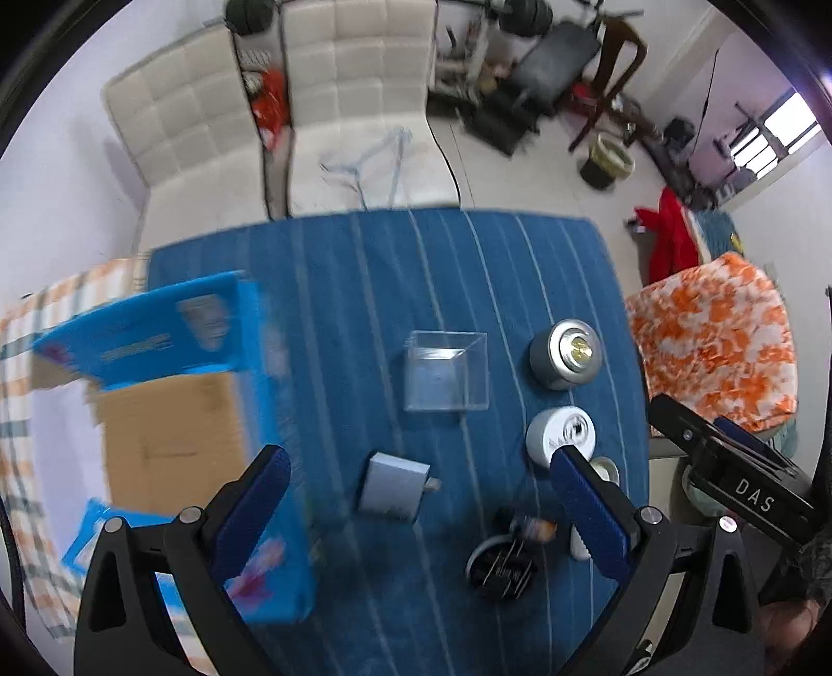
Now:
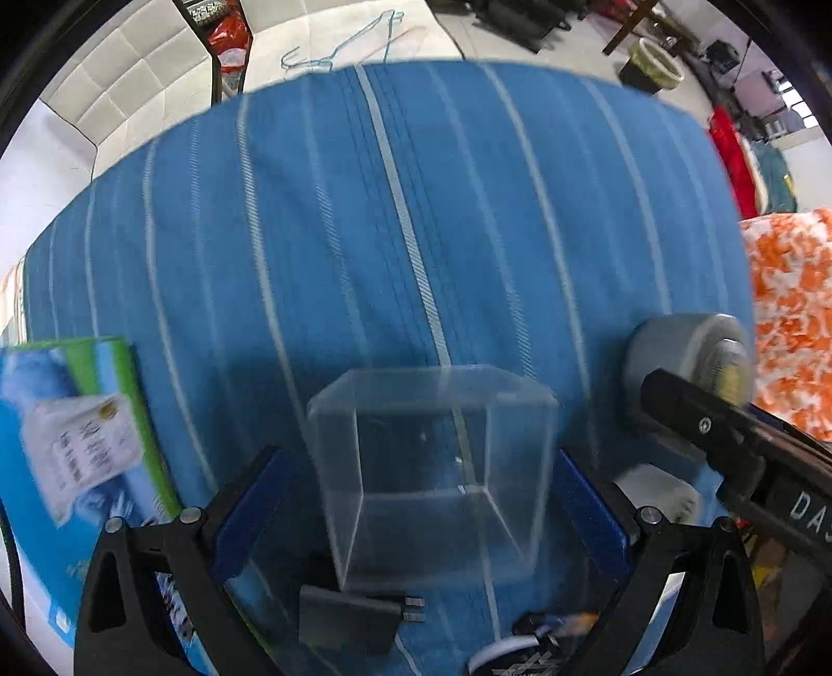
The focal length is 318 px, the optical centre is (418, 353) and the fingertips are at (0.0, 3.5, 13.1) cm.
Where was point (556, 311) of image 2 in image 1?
[495, 330]
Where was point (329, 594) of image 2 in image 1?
[390, 458]
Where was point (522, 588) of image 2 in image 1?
[494, 479]
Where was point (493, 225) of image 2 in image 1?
[466, 290]
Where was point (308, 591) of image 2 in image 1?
[377, 457]
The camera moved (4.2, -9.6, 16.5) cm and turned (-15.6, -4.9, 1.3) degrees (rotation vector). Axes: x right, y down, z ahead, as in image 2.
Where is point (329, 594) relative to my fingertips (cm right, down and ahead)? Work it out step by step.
In image 1: (390, 458)
Lens distortion: too large to triangulate
Estimated depth ≈ 11.4 cm
Right of the camera ≈ -4.2 cm
Down from the camera ≈ 11.3 cm
From the fingertips = (right, down, depth) − fingertips = (-4.2, 11.3, 11.4) − (0.0, 3.5, 13.1) = (-4.2, 7.8, -1.7) cm
Would closing now pinch that exact spot? no
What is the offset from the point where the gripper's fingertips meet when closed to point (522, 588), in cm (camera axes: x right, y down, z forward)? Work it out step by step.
In image 1: (494, 479)
Lens distortion: too large to triangulate
Estimated depth ≈ 14.6 cm
Right of the camera ≈ 6.3 cm
Down from the camera ≈ 14.2 cm
From the fingertips = (right, down, depth) − fingertips = (6.3, 14.2, 14.6) − (0.0, 3.5, 13.1) = (6.3, 10.7, 1.5) cm
Would closing now pinch that exact spot? no
